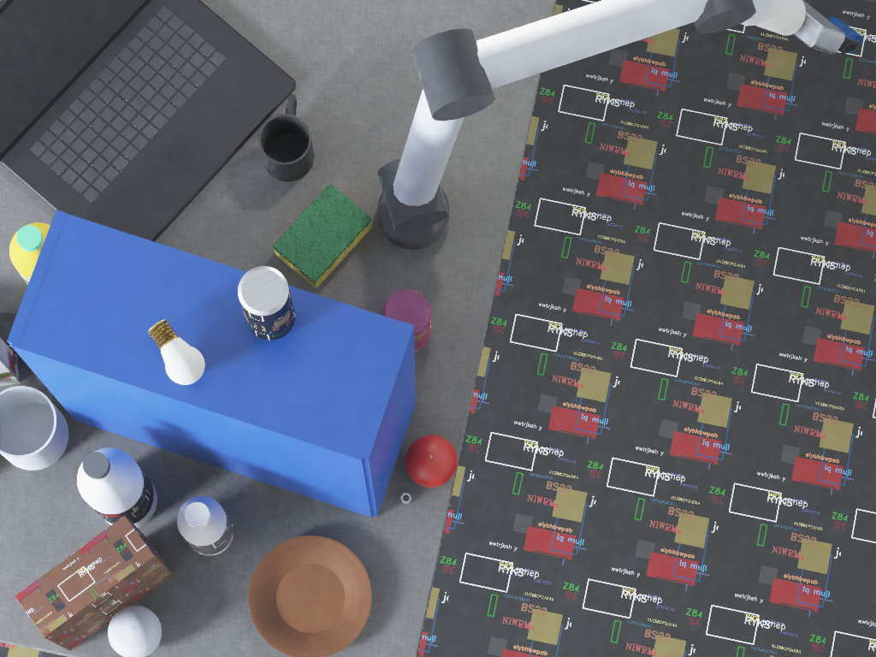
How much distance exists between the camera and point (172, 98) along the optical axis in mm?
3137

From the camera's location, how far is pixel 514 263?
390.3 centimetres

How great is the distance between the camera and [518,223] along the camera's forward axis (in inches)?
154.21

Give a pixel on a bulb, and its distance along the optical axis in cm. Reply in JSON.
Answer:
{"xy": [177, 354], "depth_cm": 254.9}

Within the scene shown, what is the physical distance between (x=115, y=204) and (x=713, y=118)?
1.24 metres

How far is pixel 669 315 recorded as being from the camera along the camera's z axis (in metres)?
3.89

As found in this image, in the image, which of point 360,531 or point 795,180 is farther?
point 795,180

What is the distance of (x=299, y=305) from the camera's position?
8.536 ft

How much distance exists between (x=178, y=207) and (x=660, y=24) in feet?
2.50

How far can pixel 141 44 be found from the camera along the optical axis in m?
3.15

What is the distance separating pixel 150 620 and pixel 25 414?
32.4 centimetres

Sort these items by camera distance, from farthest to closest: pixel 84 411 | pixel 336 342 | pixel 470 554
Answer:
1. pixel 470 554
2. pixel 84 411
3. pixel 336 342

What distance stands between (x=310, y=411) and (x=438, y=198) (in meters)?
0.50

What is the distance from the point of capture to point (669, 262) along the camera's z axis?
3905 mm

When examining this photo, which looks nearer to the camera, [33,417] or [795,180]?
[33,417]

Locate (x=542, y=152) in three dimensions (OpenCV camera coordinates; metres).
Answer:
(0.174, -0.292, 3.942)

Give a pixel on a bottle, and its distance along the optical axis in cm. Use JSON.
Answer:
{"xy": [116, 487], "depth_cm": 281.6}

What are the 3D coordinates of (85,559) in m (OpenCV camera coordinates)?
(-0.417, 0.274, 2.812)

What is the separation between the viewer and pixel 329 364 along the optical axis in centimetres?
258.8
